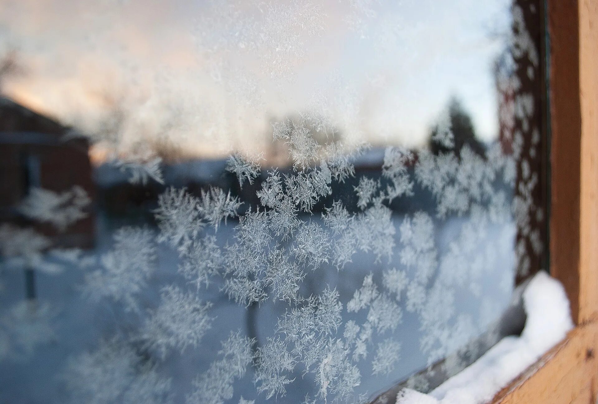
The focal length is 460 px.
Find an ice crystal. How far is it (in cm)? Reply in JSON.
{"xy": [124, 267], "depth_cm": 12.7}
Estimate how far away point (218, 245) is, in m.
0.154
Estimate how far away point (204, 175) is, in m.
0.150
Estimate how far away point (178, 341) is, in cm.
14.1
